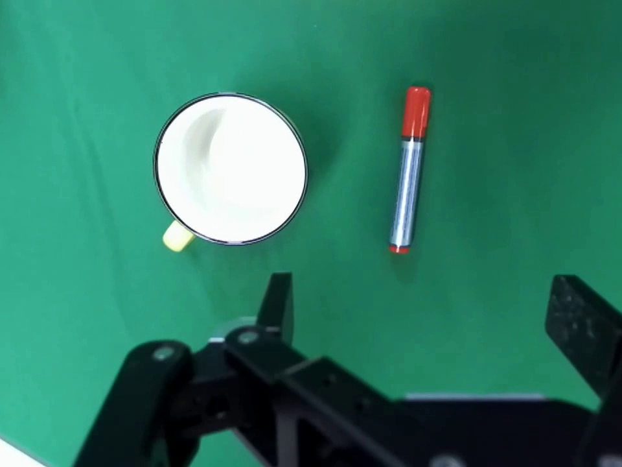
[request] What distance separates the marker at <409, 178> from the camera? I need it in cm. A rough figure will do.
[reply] 37 centimeters
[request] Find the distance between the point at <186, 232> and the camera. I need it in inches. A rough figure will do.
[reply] 13 inches
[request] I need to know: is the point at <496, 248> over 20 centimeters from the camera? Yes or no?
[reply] yes
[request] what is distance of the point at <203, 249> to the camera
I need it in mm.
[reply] 405 millimeters
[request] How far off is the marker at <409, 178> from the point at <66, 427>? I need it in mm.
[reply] 391 millimeters
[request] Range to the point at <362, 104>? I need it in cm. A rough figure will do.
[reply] 37 centimeters
